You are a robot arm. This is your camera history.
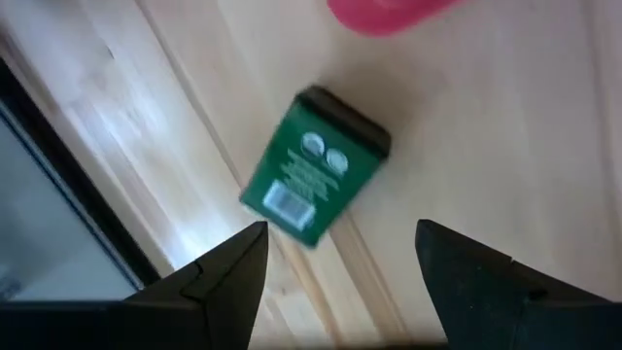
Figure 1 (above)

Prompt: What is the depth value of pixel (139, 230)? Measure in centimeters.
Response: Looks like 28.4 cm.

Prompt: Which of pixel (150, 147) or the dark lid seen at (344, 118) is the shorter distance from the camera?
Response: The dark lid seen at (344, 118) is closer.

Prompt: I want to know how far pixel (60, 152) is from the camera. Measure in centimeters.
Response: Its depth is about 25.7 cm.

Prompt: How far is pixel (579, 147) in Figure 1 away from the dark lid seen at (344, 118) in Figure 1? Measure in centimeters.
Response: Around 12.3 cm, point to point.

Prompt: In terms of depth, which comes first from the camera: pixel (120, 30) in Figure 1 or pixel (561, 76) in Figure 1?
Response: Pixel (561, 76) in Figure 1, I think.

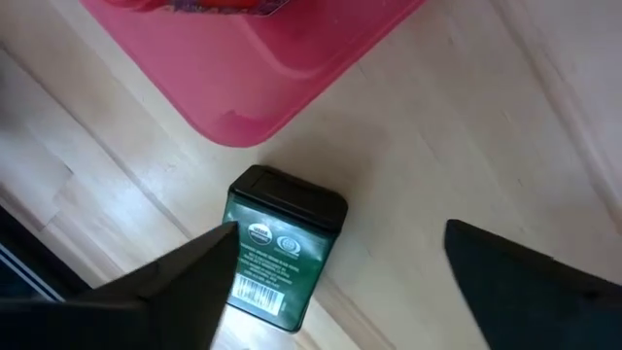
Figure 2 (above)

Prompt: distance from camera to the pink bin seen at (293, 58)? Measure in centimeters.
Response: Close to 14.3 cm.

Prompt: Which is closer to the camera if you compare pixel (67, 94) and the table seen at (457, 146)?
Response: The table seen at (457, 146) is in front.

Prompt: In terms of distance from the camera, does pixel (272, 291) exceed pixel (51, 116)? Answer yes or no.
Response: no

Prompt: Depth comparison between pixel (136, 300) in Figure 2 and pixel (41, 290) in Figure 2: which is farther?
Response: Looks like pixel (41, 290) in Figure 2.

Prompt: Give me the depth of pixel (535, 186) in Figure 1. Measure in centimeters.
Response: About 17.6 cm.

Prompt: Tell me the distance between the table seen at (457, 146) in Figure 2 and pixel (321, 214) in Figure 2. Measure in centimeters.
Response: That's roughly 7.0 cm.

